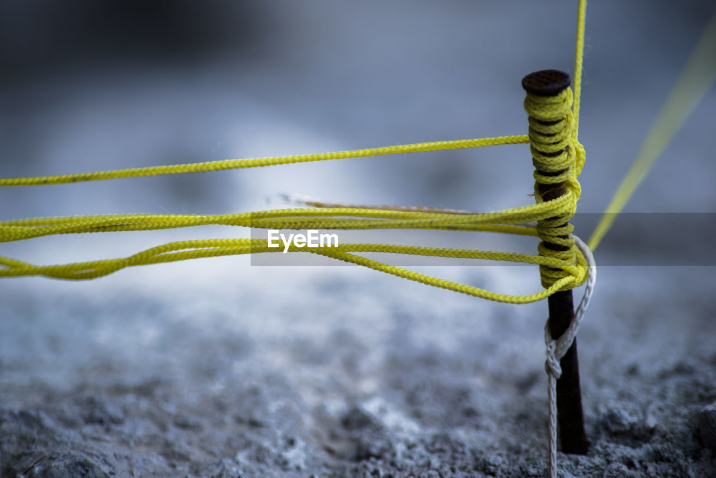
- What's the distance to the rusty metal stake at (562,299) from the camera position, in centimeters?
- 16.4 cm
